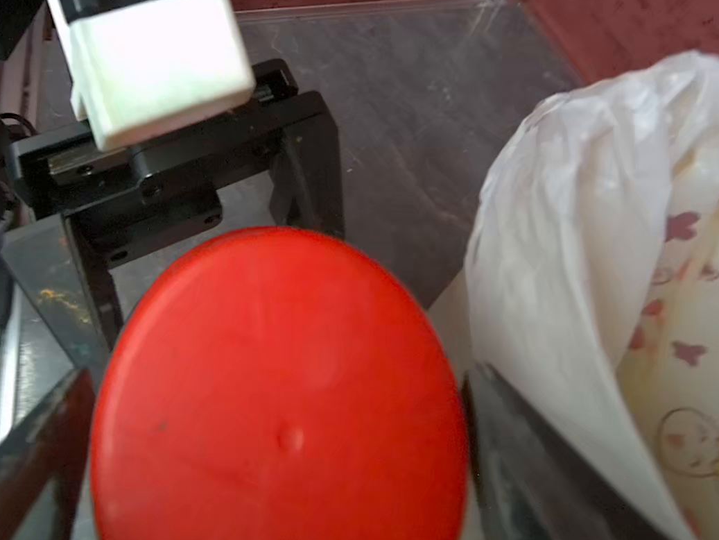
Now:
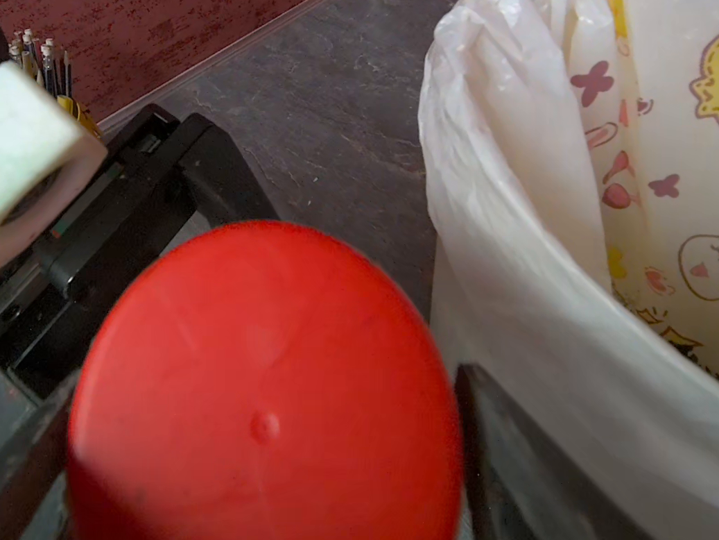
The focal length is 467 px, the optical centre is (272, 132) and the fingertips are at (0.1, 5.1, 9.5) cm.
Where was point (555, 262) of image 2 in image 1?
[597, 376]
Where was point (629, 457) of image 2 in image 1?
out of view
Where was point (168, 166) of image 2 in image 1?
[274, 126]
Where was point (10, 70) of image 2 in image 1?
out of view
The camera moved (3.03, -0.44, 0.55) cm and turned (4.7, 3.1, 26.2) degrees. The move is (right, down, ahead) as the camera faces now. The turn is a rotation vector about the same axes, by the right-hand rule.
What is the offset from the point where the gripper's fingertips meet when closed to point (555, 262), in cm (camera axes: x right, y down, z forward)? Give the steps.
In image 1: (597, 376)
Lens distortion: small, but non-square pixels can throw off triangulation
Estimated depth: about 13.7 cm
Right of the camera: about 8.3 cm
Down from the camera: about 3.5 cm
From the fingertips = (right, down, depth) - fingertips = (8.3, 3.5, 13.7) - (0.1, 5.1, 9.5) = (8.2, -1.6, 4.2) cm
Between the fingers? no
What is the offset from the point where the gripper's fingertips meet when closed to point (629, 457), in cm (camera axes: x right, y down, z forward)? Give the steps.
In image 1: out of view, so can't triangulate
Estimated depth: about 15.3 cm
Right of the camera: about 11.7 cm
Down from the camera: about 9.9 cm
From the fingertips = (right, down, depth) - fingertips = (11.7, 9.9, 15.3) - (0.1, 5.1, 9.5) = (11.6, 4.8, 5.8) cm
Between the fingers? no
